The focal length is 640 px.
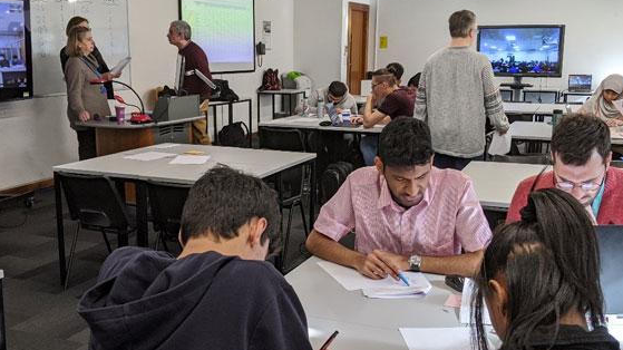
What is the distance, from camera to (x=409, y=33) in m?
13.4

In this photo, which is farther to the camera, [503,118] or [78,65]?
[78,65]

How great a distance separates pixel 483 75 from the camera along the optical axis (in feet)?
13.7

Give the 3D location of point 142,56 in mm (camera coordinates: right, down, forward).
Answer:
(-2143, -1502, 8006)

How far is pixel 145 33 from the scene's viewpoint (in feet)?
26.3

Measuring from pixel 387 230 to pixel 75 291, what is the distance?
244 cm

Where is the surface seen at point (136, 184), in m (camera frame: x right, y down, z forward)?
(-1.08, 0.06, 3.92)

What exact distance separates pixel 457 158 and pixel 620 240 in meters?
2.66

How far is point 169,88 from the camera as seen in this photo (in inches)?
302

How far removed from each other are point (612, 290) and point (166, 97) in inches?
188

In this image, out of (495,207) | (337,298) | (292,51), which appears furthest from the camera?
(292,51)

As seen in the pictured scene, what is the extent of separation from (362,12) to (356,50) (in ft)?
2.61

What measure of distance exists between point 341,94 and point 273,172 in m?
3.23

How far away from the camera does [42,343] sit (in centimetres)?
335

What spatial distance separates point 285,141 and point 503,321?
494cm

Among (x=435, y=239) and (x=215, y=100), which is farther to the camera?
(x=215, y=100)

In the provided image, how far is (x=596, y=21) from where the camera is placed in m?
12.0

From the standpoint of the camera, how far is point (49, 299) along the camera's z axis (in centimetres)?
393

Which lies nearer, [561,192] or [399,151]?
[561,192]

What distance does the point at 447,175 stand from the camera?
2473 millimetres

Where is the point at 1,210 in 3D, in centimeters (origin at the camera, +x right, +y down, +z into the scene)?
(-285, 32, 585)

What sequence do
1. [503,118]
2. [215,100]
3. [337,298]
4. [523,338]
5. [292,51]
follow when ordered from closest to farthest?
1. [523,338]
2. [337,298]
3. [503,118]
4. [215,100]
5. [292,51]

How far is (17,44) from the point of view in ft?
19.5
